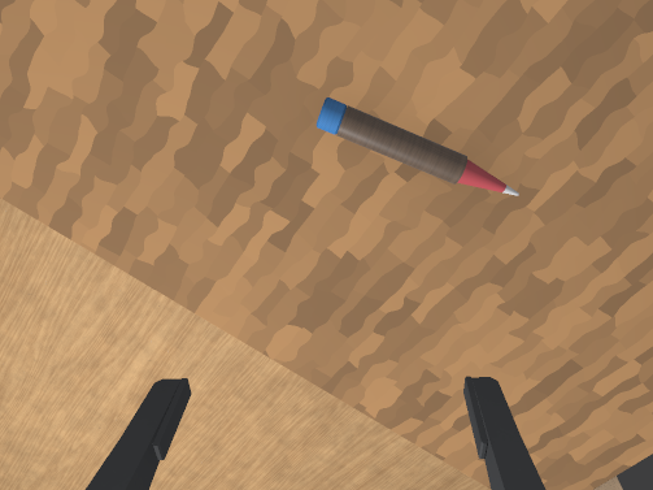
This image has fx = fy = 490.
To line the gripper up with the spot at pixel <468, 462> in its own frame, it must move 10 inches down.
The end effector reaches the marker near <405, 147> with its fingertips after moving 1 inch to the right, 0 inches up and 6 inches forward.
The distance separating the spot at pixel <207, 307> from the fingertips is 9 inches.
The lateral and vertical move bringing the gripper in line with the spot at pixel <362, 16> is 0 inches to the right and 3 inches up.
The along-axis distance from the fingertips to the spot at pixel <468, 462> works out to 7 inches.
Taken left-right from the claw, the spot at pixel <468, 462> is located 4 inches to the right.
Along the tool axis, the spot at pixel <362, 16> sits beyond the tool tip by 7 inches.
